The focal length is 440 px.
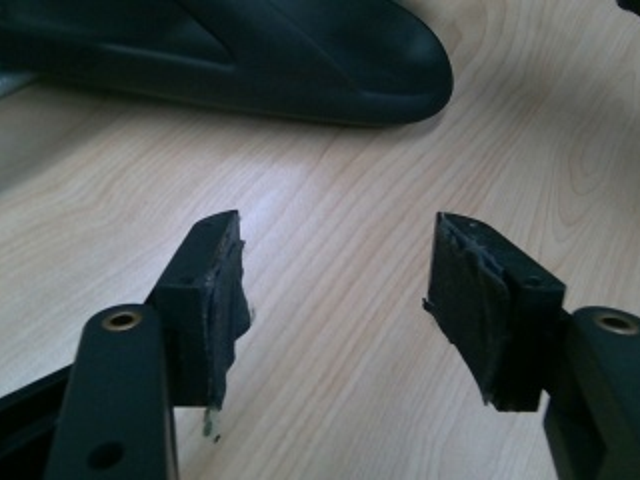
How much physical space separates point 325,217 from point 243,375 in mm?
81

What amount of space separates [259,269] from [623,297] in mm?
195

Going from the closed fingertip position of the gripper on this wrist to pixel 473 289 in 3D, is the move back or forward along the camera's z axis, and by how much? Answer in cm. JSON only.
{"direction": "back", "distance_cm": 2.2}

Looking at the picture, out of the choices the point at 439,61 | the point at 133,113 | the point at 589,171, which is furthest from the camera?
the point at 589,171

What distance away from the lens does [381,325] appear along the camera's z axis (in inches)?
7.29

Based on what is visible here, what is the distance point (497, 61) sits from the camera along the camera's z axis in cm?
30.9

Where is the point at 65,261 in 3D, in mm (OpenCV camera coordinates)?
(-95, 8, 156)

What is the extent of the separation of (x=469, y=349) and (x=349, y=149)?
15.2 centimetres

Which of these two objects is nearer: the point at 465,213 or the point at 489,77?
the point at 465,213

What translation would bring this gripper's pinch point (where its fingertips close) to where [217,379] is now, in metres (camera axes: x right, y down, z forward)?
(-0.022, 0.023, -0.034)

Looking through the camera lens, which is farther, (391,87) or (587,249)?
(587,249)

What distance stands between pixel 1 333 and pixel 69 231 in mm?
43

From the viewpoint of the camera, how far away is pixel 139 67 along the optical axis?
0.579ft

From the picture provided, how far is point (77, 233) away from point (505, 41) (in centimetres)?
31.6

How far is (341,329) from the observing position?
0.585 ft

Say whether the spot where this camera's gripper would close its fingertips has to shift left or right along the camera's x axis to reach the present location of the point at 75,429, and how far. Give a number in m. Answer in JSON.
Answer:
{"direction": "left", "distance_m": 0.032}

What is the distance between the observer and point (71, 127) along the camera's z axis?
182 mm

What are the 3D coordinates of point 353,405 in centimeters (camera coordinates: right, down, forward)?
(1.2, 6.3, 16.6)

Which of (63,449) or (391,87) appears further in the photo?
(391,87)

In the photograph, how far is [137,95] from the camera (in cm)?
20.1

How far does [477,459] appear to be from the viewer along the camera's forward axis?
6.74 inches

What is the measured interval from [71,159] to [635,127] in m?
0.365

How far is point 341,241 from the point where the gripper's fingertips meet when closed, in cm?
8.7

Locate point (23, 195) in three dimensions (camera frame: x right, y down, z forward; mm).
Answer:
(-116, -18, 162)

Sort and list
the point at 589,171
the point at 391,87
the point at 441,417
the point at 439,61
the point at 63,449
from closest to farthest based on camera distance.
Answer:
the point at 63,449 → the point at 441,417 → the point at 391,87 → the point at 439,61 → the point at 589,171

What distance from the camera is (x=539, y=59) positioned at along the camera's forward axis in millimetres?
328

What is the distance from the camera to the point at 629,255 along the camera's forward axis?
0.256 metres
